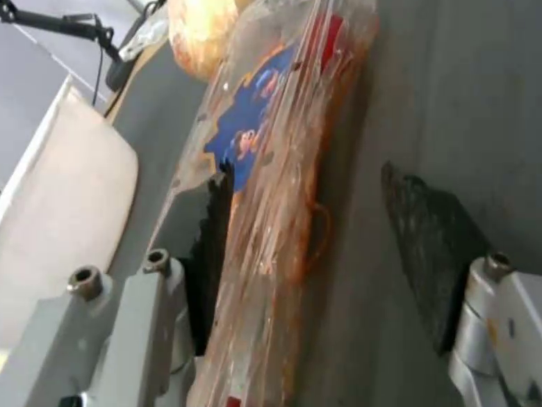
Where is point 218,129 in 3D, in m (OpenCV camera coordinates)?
(-0.025, -0.026, 0.160)

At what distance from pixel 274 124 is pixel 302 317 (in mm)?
59

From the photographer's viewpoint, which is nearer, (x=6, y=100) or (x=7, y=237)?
(x=7, y=237)

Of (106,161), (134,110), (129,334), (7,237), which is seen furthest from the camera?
(134,110)

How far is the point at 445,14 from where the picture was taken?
0.466 feet

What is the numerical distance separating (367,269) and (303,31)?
0.266 feet

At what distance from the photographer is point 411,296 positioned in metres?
0.110

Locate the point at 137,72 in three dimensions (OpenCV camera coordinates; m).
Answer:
(-0.251, -0.186, 0.642)

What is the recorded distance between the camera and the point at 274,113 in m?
0.135

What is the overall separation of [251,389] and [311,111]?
0.078m

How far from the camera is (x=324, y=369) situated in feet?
0.400

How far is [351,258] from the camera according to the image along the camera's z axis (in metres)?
0.131

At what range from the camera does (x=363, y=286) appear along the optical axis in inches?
4.85

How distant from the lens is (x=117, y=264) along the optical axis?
0.310 meters

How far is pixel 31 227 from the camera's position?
0.268 meters

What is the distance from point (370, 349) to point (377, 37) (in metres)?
0.115

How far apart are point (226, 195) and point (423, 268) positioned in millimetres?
66

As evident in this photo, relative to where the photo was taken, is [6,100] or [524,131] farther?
[6,100]

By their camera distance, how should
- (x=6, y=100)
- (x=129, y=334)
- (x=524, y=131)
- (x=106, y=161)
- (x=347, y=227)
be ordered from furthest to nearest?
1. (x=6, y=100)
2. (x=106, y=161)
3. (x=347, y=227)
4. (x=524, y=131)
5. (x=129, y=334)

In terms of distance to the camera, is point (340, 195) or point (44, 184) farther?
point (44, 184)

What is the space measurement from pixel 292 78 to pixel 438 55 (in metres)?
0.061

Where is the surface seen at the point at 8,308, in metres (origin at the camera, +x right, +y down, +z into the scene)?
(-0.199, 0.060, 0.264)

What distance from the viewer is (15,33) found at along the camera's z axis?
1051 millimetres
